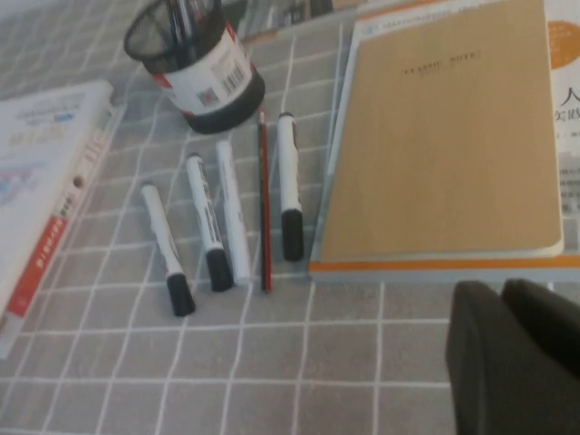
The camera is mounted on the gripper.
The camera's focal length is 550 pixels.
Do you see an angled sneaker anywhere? no
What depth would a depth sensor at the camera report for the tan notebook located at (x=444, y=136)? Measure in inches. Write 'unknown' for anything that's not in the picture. 14.1
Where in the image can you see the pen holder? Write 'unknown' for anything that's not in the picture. (x=195, y=61)
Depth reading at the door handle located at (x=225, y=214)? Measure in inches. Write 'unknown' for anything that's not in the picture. unknown
